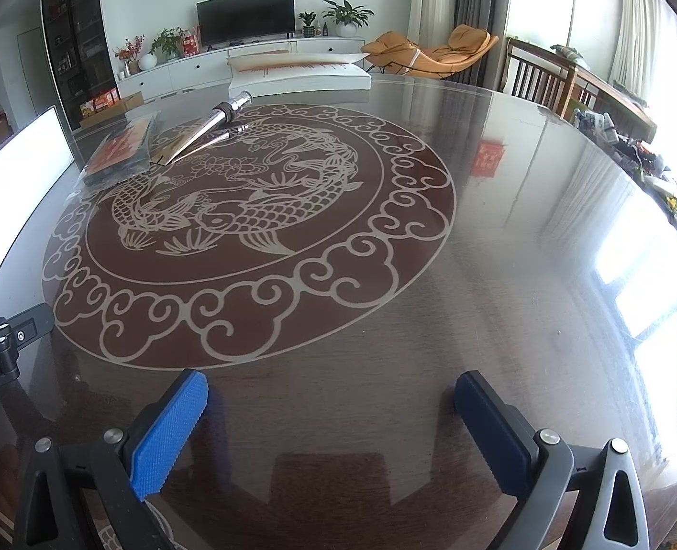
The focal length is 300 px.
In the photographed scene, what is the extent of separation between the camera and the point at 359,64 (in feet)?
7.26

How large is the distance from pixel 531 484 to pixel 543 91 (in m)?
2.46

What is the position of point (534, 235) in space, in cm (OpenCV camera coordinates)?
(14.2, -3.0, 17.8)

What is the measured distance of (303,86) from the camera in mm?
356

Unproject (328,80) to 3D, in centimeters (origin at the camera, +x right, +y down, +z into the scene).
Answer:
(-1.1, -27.9, 35.5)

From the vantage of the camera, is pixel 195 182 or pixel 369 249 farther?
pixel 195 182

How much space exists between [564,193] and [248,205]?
0.965 ft

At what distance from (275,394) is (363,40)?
9.586 feet

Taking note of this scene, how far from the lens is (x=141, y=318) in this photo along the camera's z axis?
0.13 meters

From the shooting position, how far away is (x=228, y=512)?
0.08m

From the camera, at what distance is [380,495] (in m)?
0.09

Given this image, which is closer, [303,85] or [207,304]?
[207,304]

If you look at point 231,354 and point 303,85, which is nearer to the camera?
point 231,354

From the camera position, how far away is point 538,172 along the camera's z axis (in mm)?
245

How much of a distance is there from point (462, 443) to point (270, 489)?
0.08 metres

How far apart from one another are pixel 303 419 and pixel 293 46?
9.369ft

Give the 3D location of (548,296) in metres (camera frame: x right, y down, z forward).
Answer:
(0.126, 0.011, 0.144)

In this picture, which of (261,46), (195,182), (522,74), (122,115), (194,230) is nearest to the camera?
(194,230)

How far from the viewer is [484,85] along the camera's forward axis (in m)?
1.89

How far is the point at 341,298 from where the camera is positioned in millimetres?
140

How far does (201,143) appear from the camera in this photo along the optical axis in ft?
0.84

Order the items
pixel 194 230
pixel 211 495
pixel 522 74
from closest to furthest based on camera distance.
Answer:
pixel 211 495 < pixel 194 230 < pixel 522 74

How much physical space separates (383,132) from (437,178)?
0.09 m
